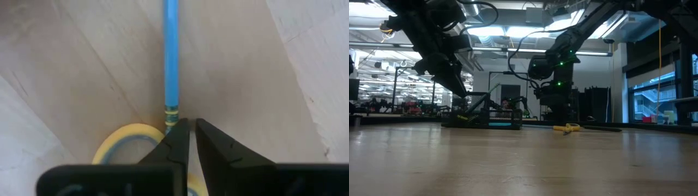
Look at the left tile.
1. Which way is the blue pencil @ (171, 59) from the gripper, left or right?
left
